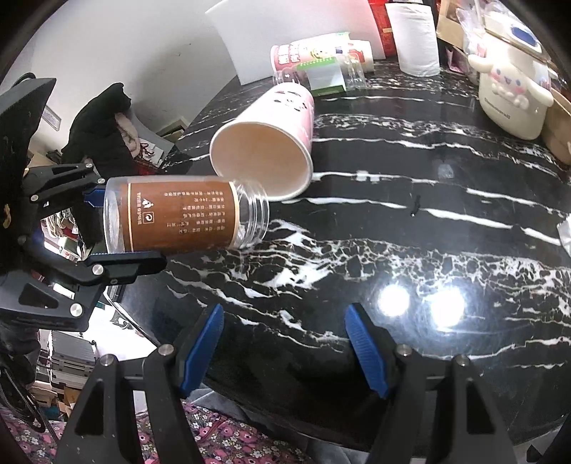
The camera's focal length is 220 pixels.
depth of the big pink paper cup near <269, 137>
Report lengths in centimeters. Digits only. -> 15.1
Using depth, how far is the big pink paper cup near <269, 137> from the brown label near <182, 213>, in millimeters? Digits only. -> 84
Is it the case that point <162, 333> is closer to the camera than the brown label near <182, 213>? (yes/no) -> No
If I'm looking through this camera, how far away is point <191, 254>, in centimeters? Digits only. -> 23.0
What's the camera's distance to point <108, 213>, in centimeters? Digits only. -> 10.1
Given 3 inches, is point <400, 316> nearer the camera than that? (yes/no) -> No
